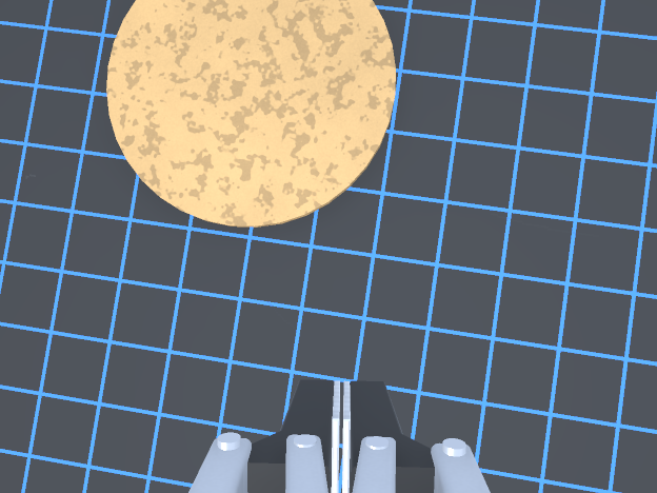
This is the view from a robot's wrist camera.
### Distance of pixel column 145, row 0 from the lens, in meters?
Somewhere near 0.207 m.

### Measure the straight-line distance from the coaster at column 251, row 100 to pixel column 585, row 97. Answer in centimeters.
Looks like 11.5 cm.

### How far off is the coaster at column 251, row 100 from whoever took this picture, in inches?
Somewhere near 8.0 in.

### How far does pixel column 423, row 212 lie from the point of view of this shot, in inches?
The depth is 7.9 in.

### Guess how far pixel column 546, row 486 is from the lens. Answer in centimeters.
19.1 cm, roughly.

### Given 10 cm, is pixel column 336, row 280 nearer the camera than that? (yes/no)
no

